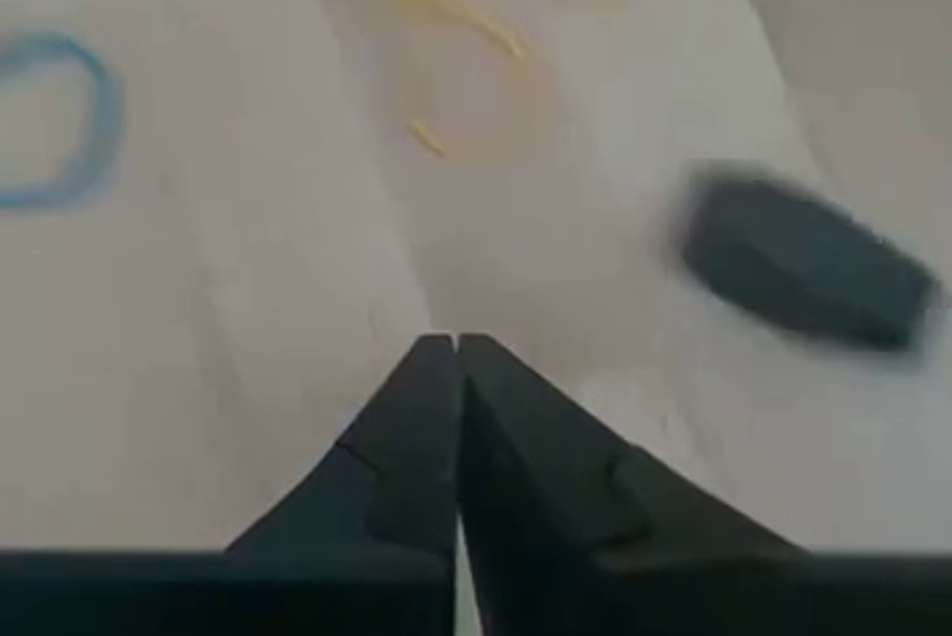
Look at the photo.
**Question:** Depth reading at the small black block? In cm, please. No need to be exact. Reply in plain English.
**Answer:** In camera coordinates, the small black block has a depth of 17 centimetres.

**Question:** Can I get the width of the small black block? In cm, please. No need to be exact. Reply in plain English.
**Answer:** The small black block is approximately 3 centimetres in width.

